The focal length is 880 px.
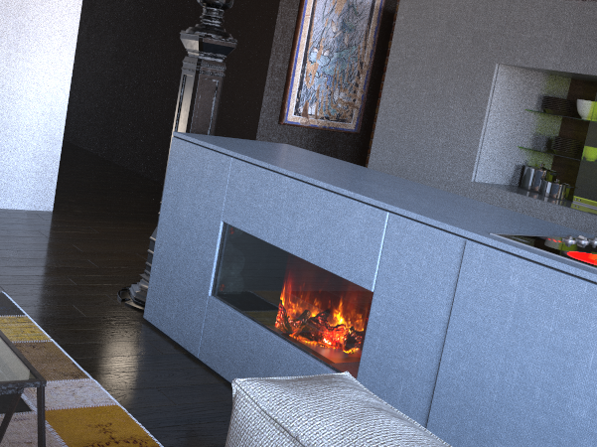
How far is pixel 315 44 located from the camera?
21.5 ft

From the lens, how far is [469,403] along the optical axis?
2372 mm

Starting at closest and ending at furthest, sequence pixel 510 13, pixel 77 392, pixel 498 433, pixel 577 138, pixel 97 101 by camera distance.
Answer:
pixel 498 433, pixel 77 392, pixel 510 13, pixel 577 138, pixel 97 101

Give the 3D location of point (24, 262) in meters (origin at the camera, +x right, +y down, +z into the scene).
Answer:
(-1.38, 0.20, 4.37)

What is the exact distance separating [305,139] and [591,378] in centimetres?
485

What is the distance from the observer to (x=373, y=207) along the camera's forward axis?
2697mm

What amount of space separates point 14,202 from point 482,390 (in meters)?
3.98

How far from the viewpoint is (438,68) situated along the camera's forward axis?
18.6 ft

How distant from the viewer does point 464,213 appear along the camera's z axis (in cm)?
276

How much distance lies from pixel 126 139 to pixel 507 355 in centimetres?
642

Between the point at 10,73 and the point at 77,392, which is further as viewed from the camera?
the point at 10,73

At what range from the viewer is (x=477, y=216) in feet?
8.99

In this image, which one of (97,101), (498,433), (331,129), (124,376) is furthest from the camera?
(97,101)

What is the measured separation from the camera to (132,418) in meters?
2.81

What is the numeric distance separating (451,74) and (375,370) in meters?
3.29

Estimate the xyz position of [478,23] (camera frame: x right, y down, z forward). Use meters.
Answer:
(1.09, -1.22, 5.41)

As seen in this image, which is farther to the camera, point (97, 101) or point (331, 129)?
point (97, 101)

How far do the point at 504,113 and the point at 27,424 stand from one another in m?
3.70

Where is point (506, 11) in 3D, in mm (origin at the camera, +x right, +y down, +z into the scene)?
(1220, -1251, 5244)

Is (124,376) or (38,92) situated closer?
(124,376)

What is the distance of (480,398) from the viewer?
7.69 ft

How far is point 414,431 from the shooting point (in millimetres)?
1433

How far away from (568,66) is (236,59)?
8.98 feet
